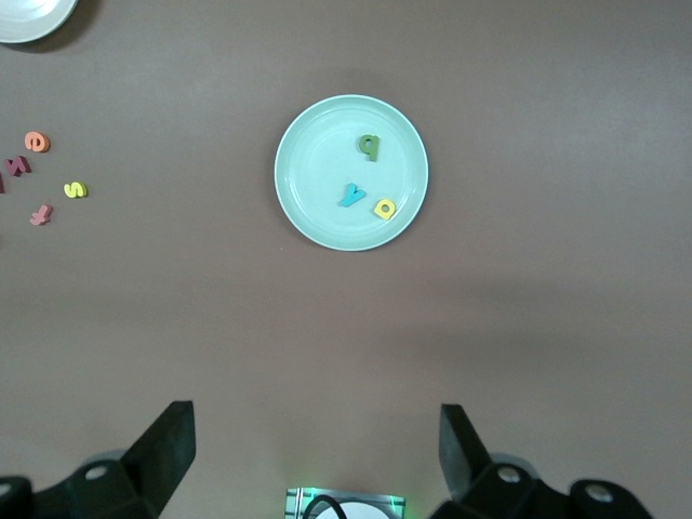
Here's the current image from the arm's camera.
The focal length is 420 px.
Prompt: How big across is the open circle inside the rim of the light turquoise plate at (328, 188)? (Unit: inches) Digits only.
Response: 7.4

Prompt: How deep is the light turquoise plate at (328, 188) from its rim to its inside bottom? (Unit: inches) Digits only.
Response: 0.6

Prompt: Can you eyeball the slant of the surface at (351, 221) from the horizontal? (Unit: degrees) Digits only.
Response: 5

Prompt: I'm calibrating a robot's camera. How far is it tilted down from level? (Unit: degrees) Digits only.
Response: 77

